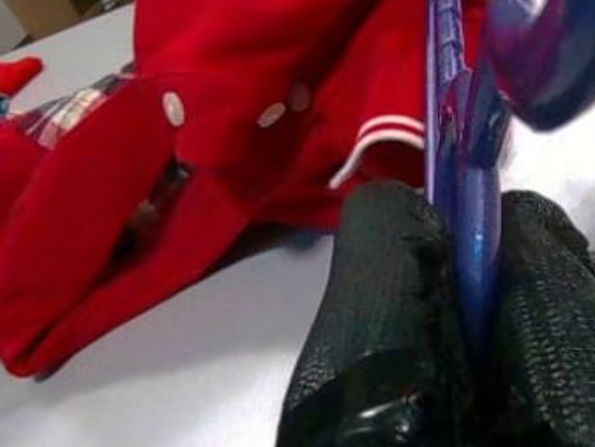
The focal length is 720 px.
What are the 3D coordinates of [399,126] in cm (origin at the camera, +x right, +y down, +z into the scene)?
(3.1, -3.0, 21.4)

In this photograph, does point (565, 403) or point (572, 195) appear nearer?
point (565, 403)

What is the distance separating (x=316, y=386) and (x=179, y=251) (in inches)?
10.53

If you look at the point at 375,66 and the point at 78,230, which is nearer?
the point at 375,66

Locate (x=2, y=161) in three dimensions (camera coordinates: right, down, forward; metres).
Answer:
(-0.134, -0.029, 0.346)

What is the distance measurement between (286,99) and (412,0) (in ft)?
0.180

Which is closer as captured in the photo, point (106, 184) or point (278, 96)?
point (278, 96)

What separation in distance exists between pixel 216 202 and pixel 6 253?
0.287 feet

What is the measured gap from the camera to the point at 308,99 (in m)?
0.248

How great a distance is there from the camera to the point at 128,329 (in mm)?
332

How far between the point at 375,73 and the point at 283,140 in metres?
0.044

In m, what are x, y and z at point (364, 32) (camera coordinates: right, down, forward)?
(0.023, -0.065, 0.239)

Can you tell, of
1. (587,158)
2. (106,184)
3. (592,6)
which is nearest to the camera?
(592,6)

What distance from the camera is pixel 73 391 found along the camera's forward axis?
0.320 m

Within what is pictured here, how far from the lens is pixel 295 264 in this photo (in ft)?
1.011

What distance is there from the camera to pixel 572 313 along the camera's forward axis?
0.064 meters

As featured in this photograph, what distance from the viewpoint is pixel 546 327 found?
2.49 inches

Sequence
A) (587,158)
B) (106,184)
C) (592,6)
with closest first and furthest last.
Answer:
(592,6), (587,158), (106,184)

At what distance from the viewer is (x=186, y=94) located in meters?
0.235

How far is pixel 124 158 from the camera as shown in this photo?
0.292 meters

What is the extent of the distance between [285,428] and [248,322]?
23.6 centimetres

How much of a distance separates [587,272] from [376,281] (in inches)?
0.88

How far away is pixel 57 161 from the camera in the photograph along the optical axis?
0.296 meters
